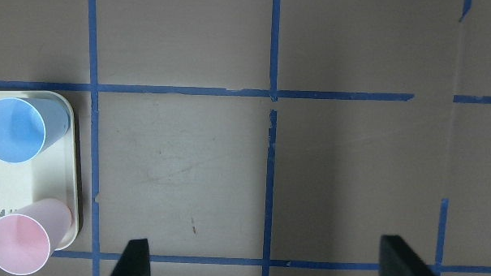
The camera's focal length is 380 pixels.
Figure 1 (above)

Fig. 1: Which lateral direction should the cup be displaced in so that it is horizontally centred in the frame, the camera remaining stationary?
right

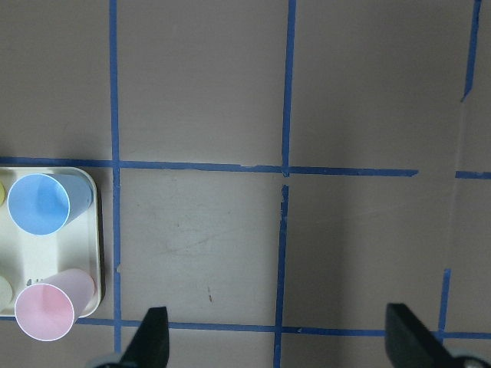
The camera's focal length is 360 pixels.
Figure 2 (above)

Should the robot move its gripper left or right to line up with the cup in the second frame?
left

